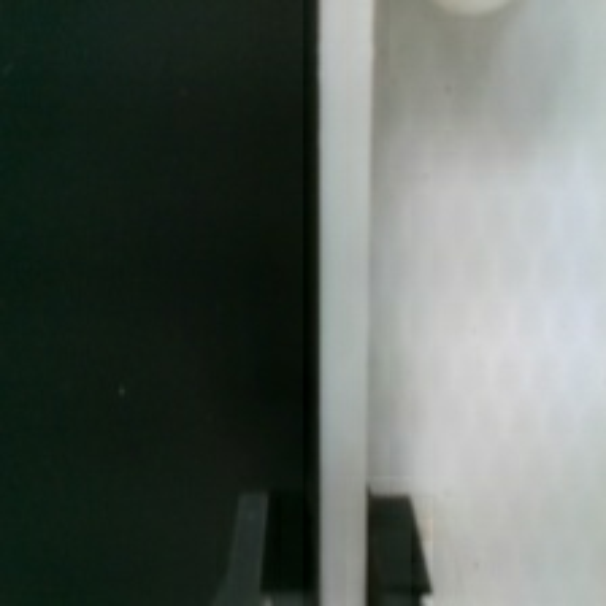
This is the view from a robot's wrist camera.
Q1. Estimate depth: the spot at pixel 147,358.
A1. Approx. 0.095 metres

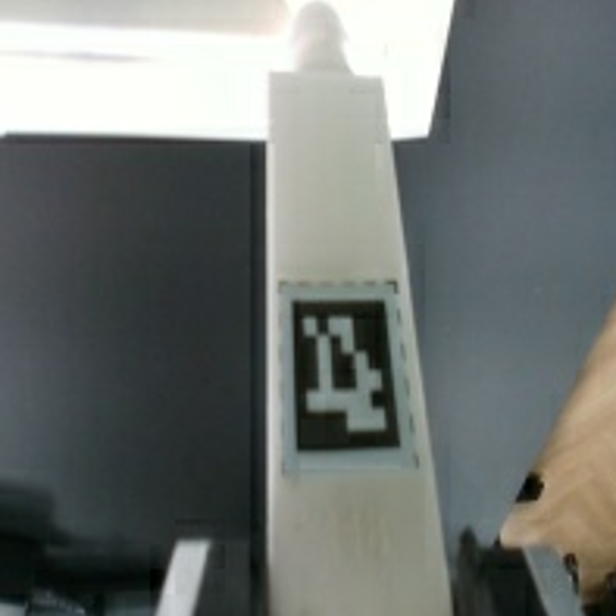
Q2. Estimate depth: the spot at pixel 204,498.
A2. Approx. 0.417 metres

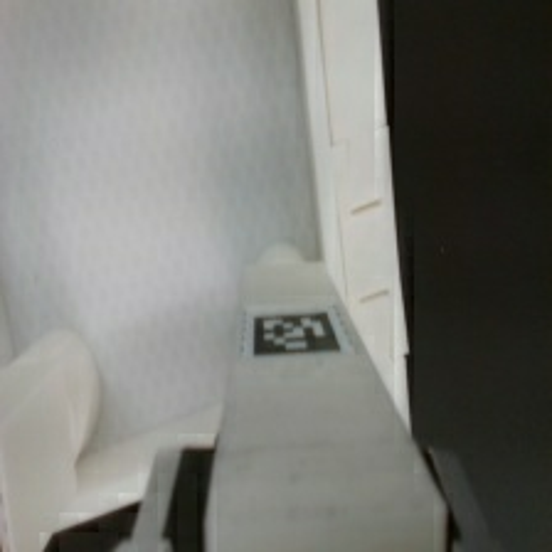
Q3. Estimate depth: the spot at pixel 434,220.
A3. Approx. 0.182 metres

